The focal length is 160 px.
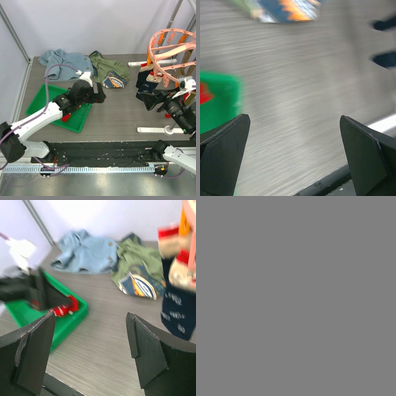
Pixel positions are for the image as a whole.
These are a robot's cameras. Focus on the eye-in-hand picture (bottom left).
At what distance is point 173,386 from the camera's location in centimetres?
7.0

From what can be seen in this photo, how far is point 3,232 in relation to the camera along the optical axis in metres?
0.802

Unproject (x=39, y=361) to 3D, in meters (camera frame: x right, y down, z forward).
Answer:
(-0.040, 0.044, 0.109)

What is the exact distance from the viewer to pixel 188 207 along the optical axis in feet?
0.590

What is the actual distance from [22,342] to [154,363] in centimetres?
7.2

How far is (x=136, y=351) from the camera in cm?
12.5

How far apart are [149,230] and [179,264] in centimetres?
57.9

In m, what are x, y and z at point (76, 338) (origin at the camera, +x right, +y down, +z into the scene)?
(-0.080, 0.149, 0.583)

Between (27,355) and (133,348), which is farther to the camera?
(133,348)

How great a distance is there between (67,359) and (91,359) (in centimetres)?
9.0

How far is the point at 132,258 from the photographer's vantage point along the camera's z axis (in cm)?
63.7

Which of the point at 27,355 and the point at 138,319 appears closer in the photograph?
the point at 27,355

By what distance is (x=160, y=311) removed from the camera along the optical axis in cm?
54.6

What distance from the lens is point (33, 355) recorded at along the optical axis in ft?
0.318

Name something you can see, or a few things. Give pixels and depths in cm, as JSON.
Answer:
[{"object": "navy socks", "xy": [183, 310], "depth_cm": 29.8}]

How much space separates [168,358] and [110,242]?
76.7 centimetres

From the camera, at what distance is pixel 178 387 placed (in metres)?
0.068

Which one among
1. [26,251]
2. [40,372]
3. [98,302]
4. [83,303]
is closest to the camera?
[40,372]
